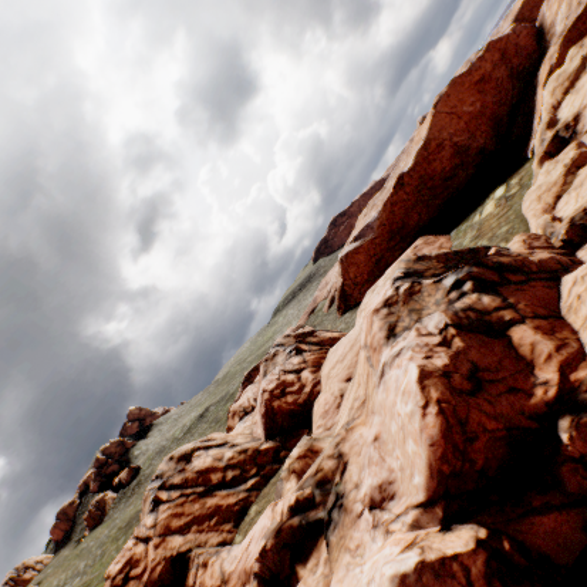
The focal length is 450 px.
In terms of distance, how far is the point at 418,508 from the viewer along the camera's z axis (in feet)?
49.6

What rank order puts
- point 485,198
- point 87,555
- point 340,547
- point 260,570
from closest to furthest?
point 340,547 → point 260,570 → point 485,198 → point 87,555

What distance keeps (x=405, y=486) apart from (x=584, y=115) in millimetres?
29469

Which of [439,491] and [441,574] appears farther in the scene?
[439,491]

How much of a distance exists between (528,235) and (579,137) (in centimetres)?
1252

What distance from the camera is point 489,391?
15292mm

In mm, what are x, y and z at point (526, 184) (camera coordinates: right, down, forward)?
(19419, -8893, 39382)

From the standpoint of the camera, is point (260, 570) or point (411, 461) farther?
point (260, 570)

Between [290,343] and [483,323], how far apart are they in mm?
30995

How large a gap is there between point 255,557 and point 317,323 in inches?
1727

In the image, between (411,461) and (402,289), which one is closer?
(411,461)

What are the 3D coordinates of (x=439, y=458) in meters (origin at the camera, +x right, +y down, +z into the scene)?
(4.68, 5.32, 14.28)

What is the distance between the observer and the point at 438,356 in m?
16.8

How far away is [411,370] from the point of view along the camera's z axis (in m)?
16.1

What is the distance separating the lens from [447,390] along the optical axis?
15004 millimetres

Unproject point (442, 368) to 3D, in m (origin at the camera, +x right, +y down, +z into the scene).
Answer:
(5.23, 2.72, 15.95)

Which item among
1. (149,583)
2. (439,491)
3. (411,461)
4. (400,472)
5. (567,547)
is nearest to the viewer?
(567,547)

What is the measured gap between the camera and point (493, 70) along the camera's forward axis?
2225 inches

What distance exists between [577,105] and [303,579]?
35.2m

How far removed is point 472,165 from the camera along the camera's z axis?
5416 centimetres

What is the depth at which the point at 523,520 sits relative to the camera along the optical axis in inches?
505

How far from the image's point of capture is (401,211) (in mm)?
54042

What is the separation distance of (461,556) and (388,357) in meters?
8.64
